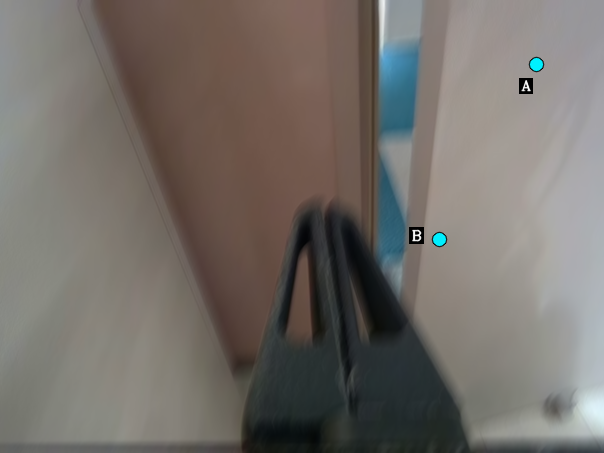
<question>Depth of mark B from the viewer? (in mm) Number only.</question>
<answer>469</answer>
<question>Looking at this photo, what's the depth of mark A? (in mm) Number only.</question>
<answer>358</answer>
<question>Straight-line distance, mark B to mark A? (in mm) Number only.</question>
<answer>192</answer>
